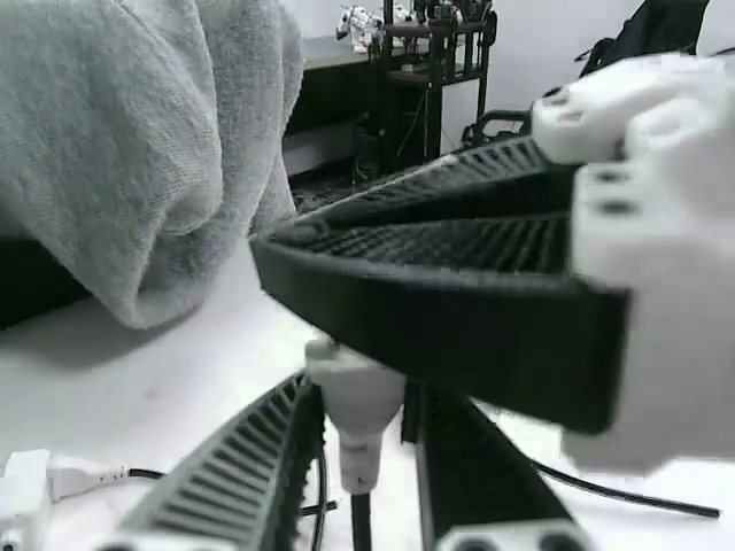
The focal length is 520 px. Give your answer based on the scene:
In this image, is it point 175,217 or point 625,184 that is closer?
point 625,184

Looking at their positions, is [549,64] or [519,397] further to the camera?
[549,64]

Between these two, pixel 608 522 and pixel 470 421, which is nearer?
pixel 470 421

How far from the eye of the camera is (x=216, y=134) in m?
0.36

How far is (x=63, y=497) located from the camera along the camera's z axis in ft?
0.87

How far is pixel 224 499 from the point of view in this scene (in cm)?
8.5

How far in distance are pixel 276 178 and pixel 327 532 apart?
1.178 feet

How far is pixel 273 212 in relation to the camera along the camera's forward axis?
0.52 m

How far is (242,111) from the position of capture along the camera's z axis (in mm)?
404

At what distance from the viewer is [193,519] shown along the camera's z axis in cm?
8.1

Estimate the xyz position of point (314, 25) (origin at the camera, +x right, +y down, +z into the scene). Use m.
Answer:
(-0.192, -1.109, 2.369)

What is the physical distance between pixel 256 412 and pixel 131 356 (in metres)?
0.28

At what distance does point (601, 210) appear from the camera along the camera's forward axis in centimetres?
6.4

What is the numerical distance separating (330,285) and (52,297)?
1.338 ft

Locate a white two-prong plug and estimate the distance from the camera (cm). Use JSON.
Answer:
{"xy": [354, 401], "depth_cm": 11.7}

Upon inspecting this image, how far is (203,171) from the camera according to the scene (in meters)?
0.35

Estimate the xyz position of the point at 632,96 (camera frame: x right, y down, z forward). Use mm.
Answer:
(45, -28, 85)

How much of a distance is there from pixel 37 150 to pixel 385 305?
1.069ft
